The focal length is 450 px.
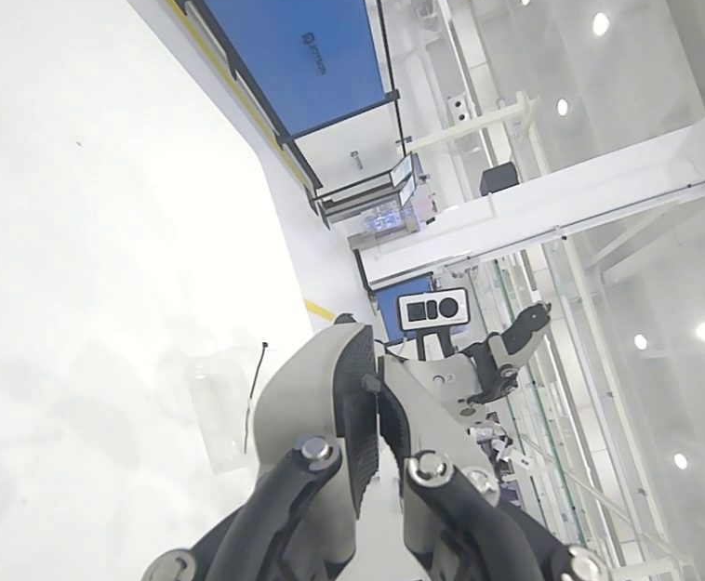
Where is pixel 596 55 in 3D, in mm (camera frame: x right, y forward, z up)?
(2416, 4393, 2286)

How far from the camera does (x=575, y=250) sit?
5.302m

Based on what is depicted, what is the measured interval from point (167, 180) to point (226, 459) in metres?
0.260

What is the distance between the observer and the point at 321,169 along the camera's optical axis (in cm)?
376.3

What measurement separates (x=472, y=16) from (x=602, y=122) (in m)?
2.740

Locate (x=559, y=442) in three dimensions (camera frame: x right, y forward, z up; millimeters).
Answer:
(2769, 5183, -2031)

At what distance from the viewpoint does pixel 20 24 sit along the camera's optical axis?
30.1cm

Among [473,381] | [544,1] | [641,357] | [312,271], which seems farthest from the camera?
[544,1]

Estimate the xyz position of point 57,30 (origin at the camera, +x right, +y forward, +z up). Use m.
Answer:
(-0.207, 0.336, 0.179)

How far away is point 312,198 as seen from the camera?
3.756 metres

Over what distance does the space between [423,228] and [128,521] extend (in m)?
4.286

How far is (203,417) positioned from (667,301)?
4993 mm

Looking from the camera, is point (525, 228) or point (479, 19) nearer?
point (525, 228)

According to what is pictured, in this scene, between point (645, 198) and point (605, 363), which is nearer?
point (645, 198)

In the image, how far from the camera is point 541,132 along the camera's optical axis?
543.7cm

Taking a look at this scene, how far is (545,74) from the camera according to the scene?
5.217m

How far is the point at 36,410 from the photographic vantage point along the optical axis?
0.203 meters

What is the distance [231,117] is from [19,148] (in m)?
2.347

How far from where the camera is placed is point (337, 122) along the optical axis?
10.749 ft

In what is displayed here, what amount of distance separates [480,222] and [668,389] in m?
2.693

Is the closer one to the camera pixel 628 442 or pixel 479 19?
pixel 628 442

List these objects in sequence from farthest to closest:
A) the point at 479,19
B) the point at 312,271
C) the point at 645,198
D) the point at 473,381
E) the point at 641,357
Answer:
the point at 479,19, the point at 641,357, the point at 645,198, the point at 312,271, the point at 473,381

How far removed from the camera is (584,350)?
16.270 ft
